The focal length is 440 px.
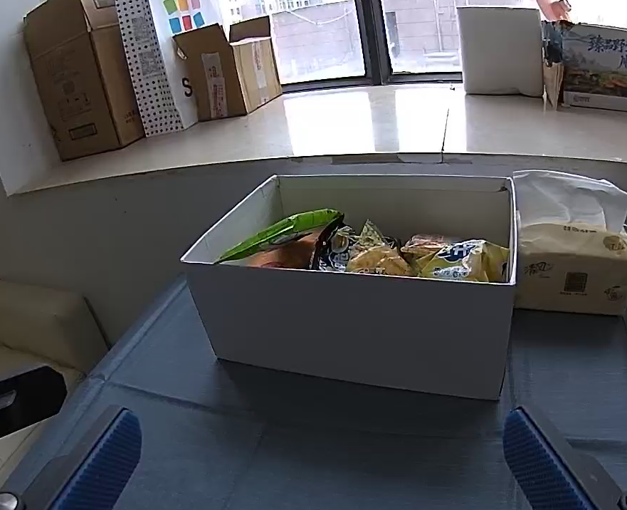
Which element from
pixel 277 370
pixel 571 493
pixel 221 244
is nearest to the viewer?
pixel 571 493

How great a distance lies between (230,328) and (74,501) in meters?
0.341

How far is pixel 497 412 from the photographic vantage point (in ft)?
1.068

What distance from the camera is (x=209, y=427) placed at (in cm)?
36.6

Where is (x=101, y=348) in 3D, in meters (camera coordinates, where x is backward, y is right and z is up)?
(-0.940, -0.507, -0.216)

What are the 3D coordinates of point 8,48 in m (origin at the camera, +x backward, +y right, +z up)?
(-0.761, -0.714, 0.500)

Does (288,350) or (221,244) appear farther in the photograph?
(221,244)

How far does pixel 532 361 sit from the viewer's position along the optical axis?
0.365 meters

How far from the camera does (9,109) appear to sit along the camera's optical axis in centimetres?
80.0

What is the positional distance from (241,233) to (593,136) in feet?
1.636

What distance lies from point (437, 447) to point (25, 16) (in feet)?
3.809

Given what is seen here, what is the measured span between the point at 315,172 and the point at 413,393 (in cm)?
32.2

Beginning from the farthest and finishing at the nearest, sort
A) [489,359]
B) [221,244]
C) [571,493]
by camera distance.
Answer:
[221,244], [489,359], [571,493]

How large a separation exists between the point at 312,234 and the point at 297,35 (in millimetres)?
811

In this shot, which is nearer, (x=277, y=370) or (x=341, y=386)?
(x=341, y=386)

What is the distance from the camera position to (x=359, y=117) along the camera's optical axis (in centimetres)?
72.1

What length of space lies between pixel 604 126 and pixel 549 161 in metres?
0.212

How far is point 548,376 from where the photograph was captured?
345 mm

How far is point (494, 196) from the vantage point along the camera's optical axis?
449mm

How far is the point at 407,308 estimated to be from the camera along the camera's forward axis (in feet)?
1.051

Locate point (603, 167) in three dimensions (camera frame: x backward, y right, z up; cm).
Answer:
(-43.7, 34.9, 11.2)

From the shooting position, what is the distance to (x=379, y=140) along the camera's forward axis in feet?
1.908

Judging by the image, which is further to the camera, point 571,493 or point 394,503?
point 394,503
